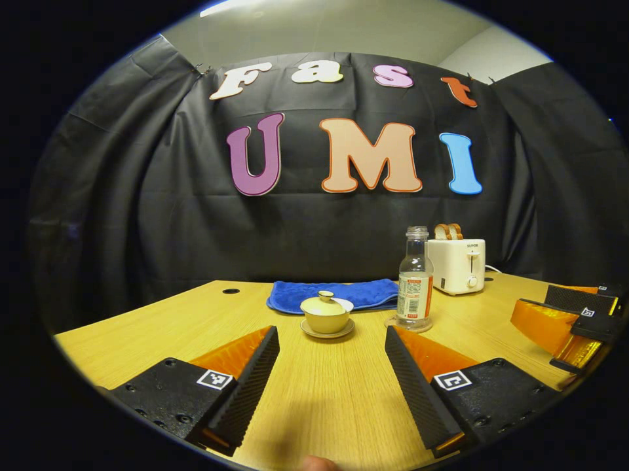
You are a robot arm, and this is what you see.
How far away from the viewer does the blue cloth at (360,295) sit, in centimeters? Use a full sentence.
From the look of it, the blue cloth at (360,295) is 45.1 centimetres from the camera.
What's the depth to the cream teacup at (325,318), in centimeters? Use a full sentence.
The cream teacup at (325,318) sits 28.9 centimetres from the camera.
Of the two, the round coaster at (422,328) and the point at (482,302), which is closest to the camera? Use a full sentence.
Depth-wise, of the round coaster at (422,328) and the point at (482,302), the nearer is the round coaster at (422,328).
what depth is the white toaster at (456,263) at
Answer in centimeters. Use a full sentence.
The distance from the camera to the white toaster at (456,263) comes out to 43.0 centimetres.
